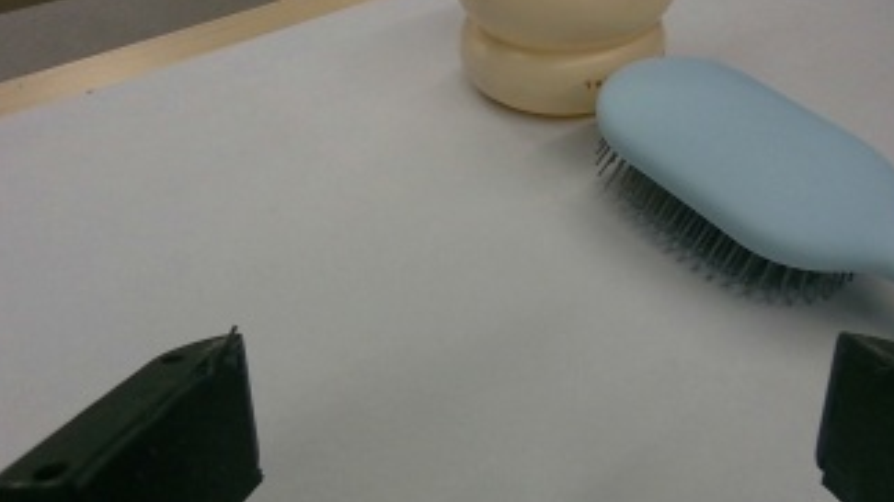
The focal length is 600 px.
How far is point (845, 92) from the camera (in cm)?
30.2
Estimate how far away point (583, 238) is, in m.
0.240
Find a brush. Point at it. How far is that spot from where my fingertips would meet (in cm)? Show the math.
Where the fingertips would meet: at (539, 351), depth ~ 11.4 cm
Brush: at (757, 188), depth ~ 20.2 cm
Ahead = object depth - fingertip depth = 20.2 - 11.4 = 8.8 cm
Right of the fingertips ~ 8.1 cm
Down from the fingertips ~ -4.9 cm
Total distance = sqrt(ahead**2 + right**2 + down**2) = sqrt(8.8**2 + 8.1**2 + (-4.9)**2) = 12.9 cm
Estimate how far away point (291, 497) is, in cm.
17.4
